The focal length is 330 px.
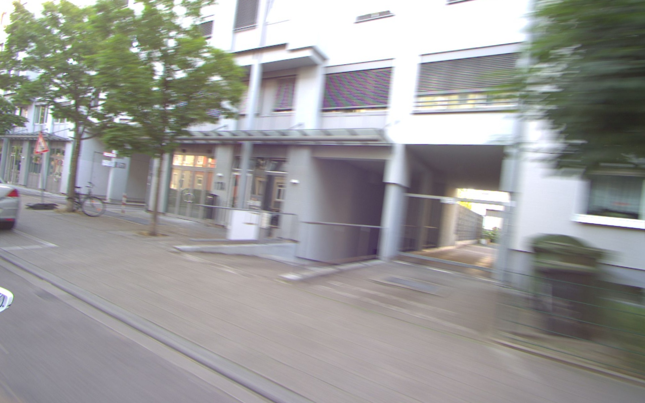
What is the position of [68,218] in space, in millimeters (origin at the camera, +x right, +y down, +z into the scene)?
(-8460, 264, 10970)

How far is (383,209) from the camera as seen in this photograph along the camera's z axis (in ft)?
59.9

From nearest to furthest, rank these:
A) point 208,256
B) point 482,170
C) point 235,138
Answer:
point 208,256 → point 235,138 → point 482,170

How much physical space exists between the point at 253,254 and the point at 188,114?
4.10 metres

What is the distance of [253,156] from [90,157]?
14.9 meters

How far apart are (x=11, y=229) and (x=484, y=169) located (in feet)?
46.8

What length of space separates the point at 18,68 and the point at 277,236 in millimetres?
9747

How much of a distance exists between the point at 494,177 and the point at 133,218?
1499 centimetres

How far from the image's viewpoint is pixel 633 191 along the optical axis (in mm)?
7685

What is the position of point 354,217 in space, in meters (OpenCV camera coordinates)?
(1.41, 0.29, 15.27)

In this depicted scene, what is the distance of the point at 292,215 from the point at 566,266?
856 centimetres

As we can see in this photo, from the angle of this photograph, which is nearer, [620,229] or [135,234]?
[620,229]

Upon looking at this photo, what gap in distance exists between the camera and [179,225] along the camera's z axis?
512 inches

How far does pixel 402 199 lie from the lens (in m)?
11.0

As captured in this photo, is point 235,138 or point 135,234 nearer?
point 135,234

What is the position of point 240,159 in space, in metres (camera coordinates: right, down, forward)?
(-3.73, -2.17, 14.76)

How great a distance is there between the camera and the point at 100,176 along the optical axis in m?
22.2

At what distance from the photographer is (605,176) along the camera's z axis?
10.8 feet

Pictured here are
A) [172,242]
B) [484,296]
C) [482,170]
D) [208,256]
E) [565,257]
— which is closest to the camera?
[565,257]

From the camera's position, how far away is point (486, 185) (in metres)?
16.9

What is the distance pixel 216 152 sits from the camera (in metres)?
14.2

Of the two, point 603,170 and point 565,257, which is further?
point 565,257

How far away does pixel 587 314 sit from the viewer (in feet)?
14.4
